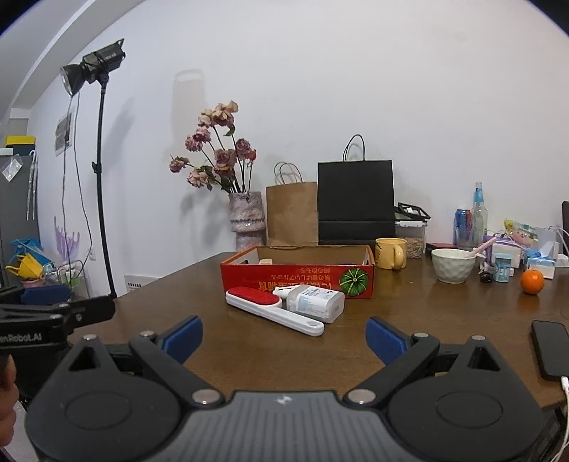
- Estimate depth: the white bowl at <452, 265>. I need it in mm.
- 530 mm
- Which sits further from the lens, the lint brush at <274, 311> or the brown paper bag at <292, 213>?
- the brown paper bag
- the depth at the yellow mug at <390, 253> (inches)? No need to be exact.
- 28 in
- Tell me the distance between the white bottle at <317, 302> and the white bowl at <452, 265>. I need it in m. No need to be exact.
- 0.36 m
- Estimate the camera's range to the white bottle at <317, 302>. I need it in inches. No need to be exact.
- 17 in
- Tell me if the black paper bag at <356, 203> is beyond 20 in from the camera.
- yes
